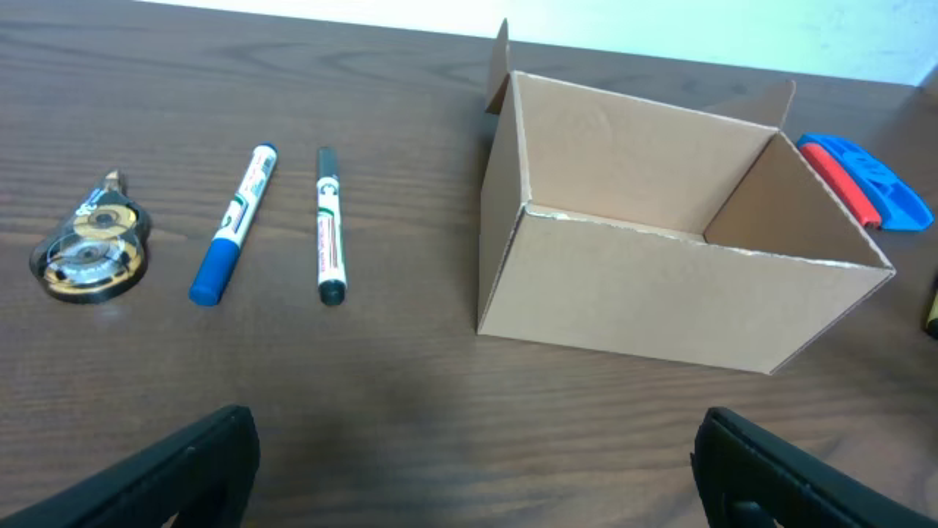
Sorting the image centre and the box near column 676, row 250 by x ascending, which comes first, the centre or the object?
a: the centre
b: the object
a
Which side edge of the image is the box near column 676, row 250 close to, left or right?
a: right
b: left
a
